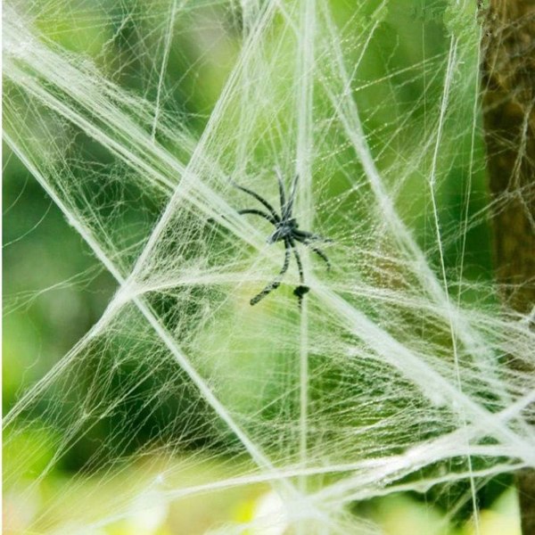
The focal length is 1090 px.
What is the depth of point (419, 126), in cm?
47.5
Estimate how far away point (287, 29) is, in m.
0.485
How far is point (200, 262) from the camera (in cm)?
49.2
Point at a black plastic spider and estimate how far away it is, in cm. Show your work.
Position in the image: (286, 236)
Edge pixels: (275, 170), (300, 304)
Apparent size = √((300 - 275)² + (304 - 170)²) = 136 px
Real size ≈ 6.0 cm
Depth = focal length × real size / apparent size = 1090 × 6.0 / 136 = 48.1 cm
